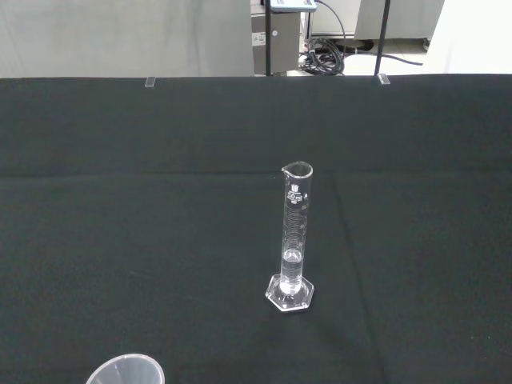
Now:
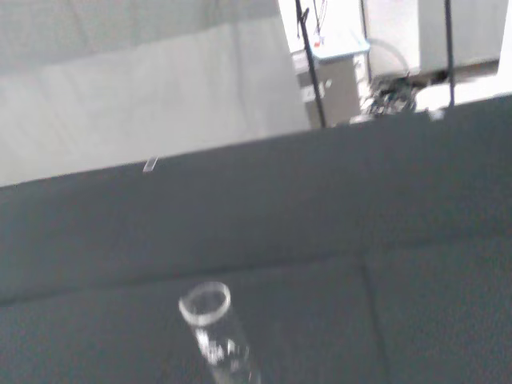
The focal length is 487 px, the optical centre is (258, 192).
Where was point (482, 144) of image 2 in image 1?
[416, 109]
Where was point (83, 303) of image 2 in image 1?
[121, 182]
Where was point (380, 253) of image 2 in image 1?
[346, 173]
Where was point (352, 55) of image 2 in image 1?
[300, 10]
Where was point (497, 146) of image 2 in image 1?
[426, 112]
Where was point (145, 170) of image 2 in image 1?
[146, 86]
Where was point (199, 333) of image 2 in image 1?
[293, 185]
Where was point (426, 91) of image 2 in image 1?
[354, 57]
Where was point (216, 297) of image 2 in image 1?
[300, 168]
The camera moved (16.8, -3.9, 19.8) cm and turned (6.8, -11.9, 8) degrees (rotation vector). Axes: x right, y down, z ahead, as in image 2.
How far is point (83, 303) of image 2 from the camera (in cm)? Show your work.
Same point in image 1: (121, 182)
Lens distortion: small
With the camera's turn undone = (121, 182) rotated by (-6.8, 11.9, -8) degrees = (229, 251)
Parallax in x = 229 − 83 = 146 px
Pixels from centre = 229 − 258 = -29 px
Depth = (focal length × move right − pixels from centre × move ahead) ÷ parallax = (487 × 16.8 − (-29) × 19.8) ÷ 146 = (8181.6 − (-574.2)) ÷ 146 = 8755.8 ÷ 146 = 60.0 cm
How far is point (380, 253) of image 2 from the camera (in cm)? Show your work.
Same point in image 1: (346, 173)
Lens distortion: small
With the camera's turn undone = (346, 173) rotated by (-6.8, 11.9, -8) degrees = (456, 211)
Parallax in x = 456 − 380 = 76 px
Pixels from centre = 456 − 258 = 198 px
Depth = (focal length × move right − pixels from centre × move ahead) ÷ parallax = (487 × 16.8 − 198 × 19.8) ÷ 76 = (8181.6 − 3920.4) ÷ 76 = 4261.2 ÷ 76 = 56.1 cm
